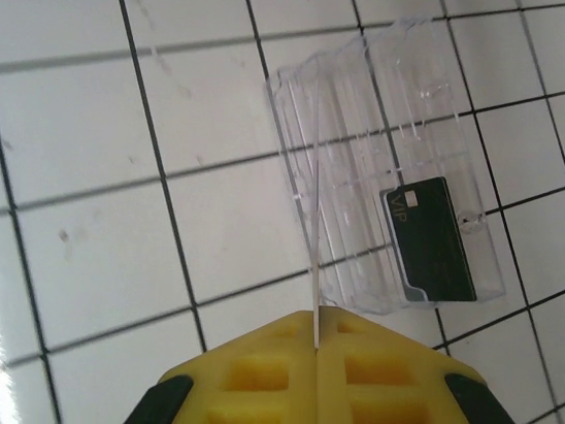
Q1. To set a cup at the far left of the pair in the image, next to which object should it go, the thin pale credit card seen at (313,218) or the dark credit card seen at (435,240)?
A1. the thin pale credit card

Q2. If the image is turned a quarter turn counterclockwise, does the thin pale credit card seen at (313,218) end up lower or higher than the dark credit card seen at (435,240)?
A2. lower

